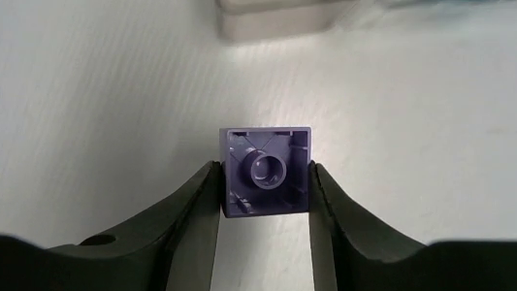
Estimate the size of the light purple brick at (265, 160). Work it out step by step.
Actual span ~ 3.1 cm
Edge pixels: (265, 128), (267, 215)
Span in the image = sqrt((267 - 265)**2 + (215 - 128)**2) = 87 px
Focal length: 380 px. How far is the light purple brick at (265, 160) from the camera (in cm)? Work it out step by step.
Distance = focal length * actual span / span in the image = 380 * 3.1 / 87 = 13.5 cm
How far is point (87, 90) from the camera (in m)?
0.221
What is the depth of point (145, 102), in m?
0.226
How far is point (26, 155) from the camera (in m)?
0.214
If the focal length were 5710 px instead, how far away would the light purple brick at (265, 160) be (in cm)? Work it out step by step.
Distance = focal length * actual span / span in the image = 5710 * 3.1 / 87 = 203.5 cm
